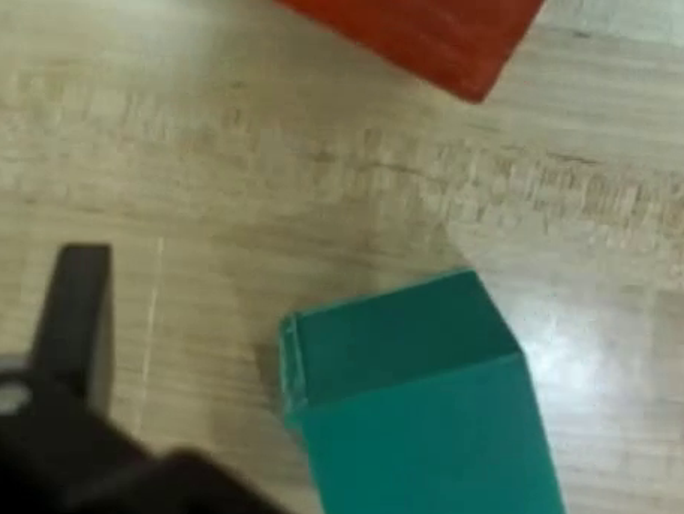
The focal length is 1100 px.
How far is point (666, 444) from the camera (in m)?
0.256
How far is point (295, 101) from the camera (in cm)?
23.9
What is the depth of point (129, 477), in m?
0.094
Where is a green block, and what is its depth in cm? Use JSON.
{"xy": [415, 424], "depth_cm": 19.8}
